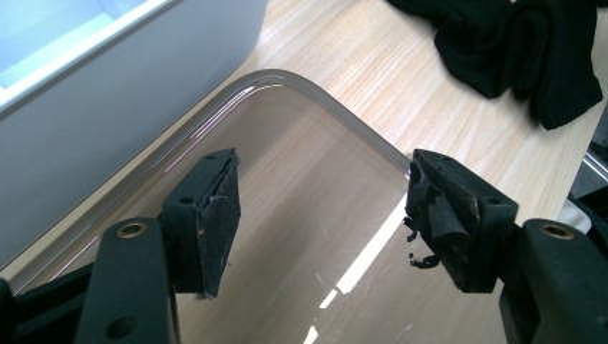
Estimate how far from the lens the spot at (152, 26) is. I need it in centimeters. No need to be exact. 9 centimeters
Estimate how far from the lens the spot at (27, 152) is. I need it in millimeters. 85 millimeters
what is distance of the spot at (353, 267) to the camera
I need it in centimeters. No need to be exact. 15 centimeters
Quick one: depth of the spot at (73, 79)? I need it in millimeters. 79 millimeters
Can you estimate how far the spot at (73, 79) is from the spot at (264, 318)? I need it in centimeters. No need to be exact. 11 centimeters
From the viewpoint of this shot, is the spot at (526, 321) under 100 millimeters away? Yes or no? yes
